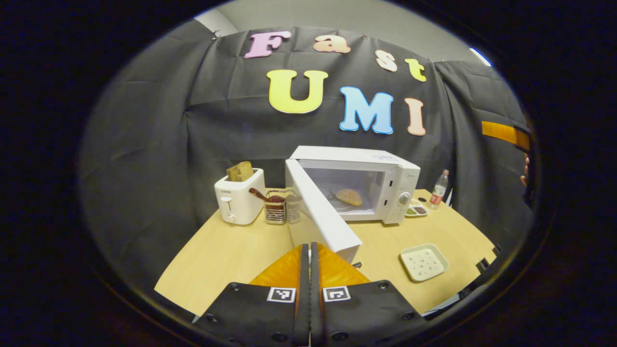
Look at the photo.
Camera-to-surface at (244,146) range, in centimeters?
Answer:
78.0
What's the straight distance from the surface at (254,215) over to the surface at (431,207), in centimeters?
Answer:
86.3
From this vantage point, how far off is the surface at (223,244), in centimeters?
Answer:
40.4
